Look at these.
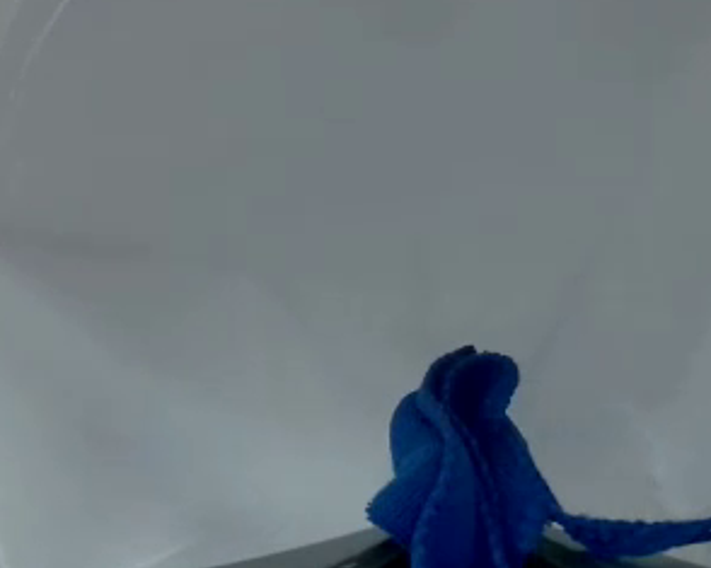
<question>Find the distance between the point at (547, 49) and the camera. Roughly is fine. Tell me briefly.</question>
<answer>Depth: 6 inches.</answer>
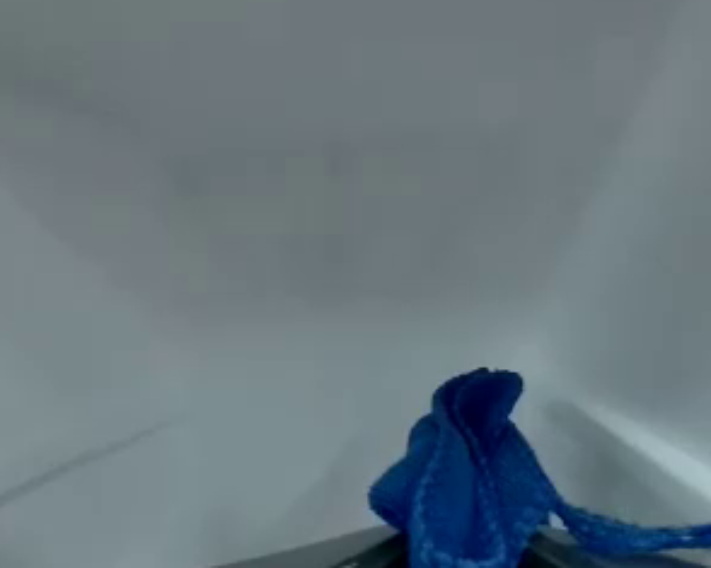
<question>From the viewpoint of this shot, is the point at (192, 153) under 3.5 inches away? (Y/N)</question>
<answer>N</answer>
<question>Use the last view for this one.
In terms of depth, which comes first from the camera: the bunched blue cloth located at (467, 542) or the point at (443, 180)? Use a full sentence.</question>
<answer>The bunched blue cloth located at (467, 542) is nearer the lens.</answer>
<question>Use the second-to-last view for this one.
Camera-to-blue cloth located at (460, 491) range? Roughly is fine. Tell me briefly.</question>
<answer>Its depth is about 3 inches.</answer>
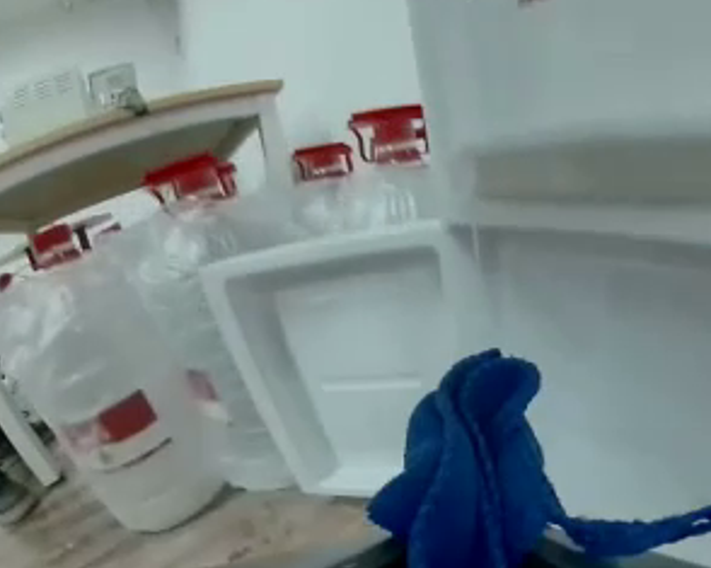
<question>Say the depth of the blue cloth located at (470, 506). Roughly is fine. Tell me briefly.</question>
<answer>Around 3 inches.</answer>
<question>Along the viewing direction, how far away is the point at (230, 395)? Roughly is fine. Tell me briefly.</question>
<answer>21 inches or so.</answer>
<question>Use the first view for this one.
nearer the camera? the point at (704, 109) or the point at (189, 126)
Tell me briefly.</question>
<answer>The point at (704, 109), I think.</answer>
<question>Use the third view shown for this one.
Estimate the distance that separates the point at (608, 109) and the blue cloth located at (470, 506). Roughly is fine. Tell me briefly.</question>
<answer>Somewhere around 8 inches.</answer>
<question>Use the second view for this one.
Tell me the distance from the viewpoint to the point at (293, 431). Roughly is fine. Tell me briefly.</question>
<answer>It's about 8 inches away.</answer>
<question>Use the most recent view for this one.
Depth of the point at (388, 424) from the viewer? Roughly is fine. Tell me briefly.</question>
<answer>It's roughly 17 inches from the lens.</answer>
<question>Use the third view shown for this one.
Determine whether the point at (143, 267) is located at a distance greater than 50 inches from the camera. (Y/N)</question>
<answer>N</answer>
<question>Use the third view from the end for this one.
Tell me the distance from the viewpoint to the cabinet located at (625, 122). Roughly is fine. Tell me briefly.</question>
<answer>Roughly 5 inches.</answer>
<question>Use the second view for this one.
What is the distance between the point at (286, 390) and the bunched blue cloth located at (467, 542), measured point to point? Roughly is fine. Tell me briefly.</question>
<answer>Straight line: 6 inches.</answer>
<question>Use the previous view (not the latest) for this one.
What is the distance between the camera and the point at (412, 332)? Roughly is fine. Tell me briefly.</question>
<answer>Somewhere near 8 inches.</answer>
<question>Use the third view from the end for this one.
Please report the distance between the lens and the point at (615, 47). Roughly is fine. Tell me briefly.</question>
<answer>Maybe 5 inches.</answer>
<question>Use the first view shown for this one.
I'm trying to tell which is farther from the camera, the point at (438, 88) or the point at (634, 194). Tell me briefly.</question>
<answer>The more distant is the point at (438, 88).</answer>
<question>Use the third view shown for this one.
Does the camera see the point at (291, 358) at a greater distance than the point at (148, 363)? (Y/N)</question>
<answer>N</answer>
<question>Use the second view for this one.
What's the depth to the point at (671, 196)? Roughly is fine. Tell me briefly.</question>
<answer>The camera is 6 inches from the point at (671, 196).</answer>
